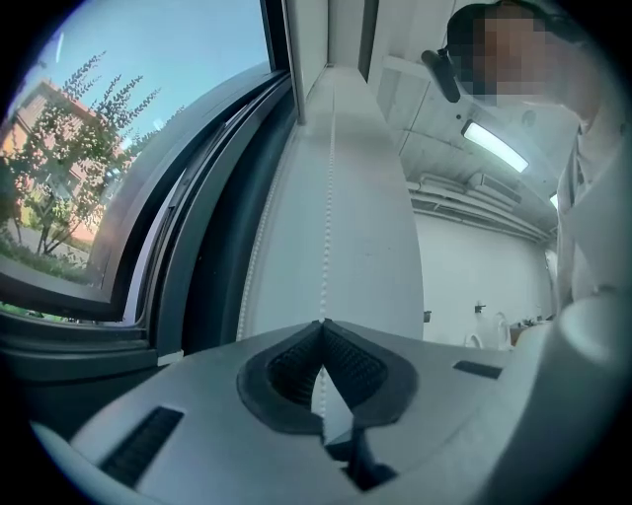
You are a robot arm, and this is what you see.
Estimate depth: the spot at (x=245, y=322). About 158 millimetres.
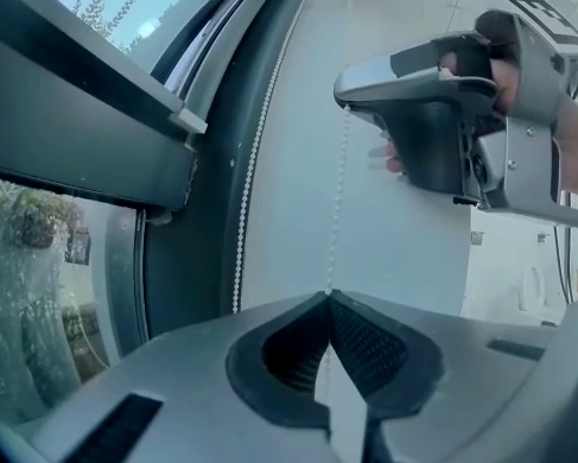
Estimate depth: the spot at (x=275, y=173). About 184 millimetres.
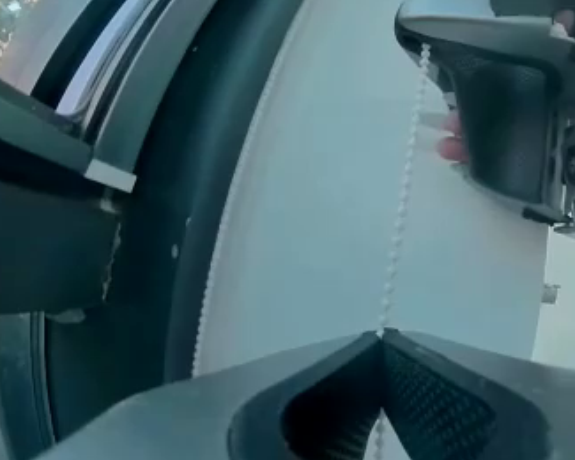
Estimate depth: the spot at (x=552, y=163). About 85 millimetres.
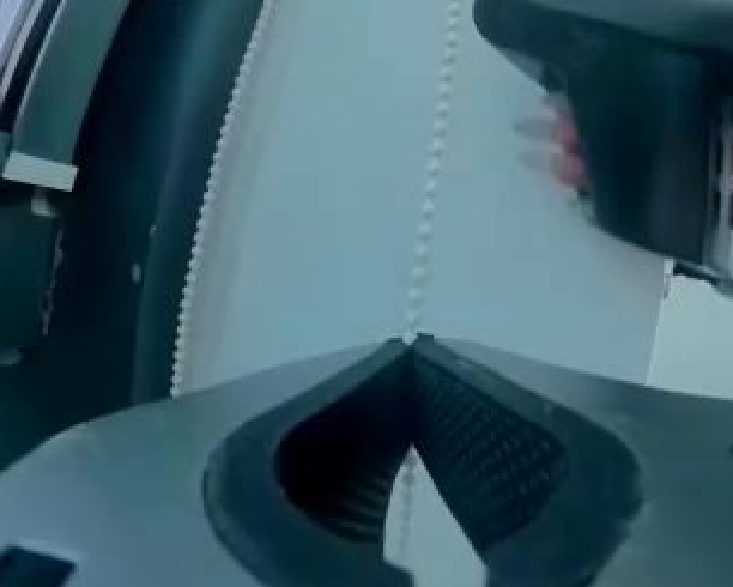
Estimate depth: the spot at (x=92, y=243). About 143 millimetres.
